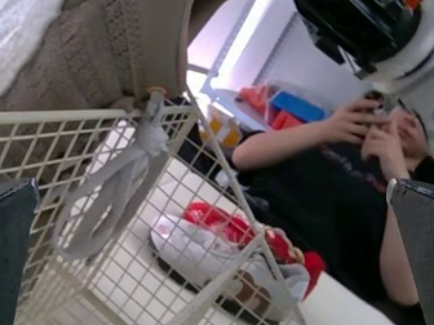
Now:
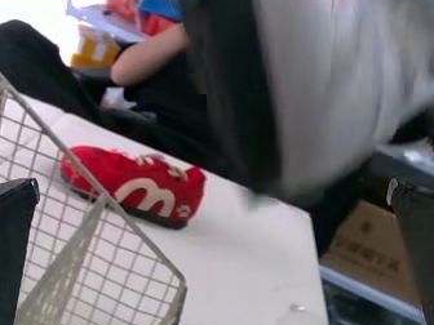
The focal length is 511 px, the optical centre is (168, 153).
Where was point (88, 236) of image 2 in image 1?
[228, 278]
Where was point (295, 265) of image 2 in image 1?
out of view
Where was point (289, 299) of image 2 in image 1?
out of view
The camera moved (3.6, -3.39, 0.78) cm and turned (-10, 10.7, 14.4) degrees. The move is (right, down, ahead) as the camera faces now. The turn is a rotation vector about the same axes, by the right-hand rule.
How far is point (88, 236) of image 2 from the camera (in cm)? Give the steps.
Match in image 1: (228, 278)
Lens distortion: small
Corrected for the turn = (228, 278) rotated by (10, -10.7, -14.4) degrees = (150, 180)
Shift in x = 150 - 88 = 62 px
Pixels from centre = 150 - 168 = -18 px
Depth = (focal length * move right - pixels from centre * move ahead) / shift = (511 * 3.6 - (-18) * 0.78) / 62 = (1839.6 - (-14.04)) / 62 = 1853.64 / 62 = 29.9 cm
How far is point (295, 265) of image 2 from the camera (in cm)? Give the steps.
Match in image 1: out of view, so can't triangulate
Estimated depth: about 60.3 cm
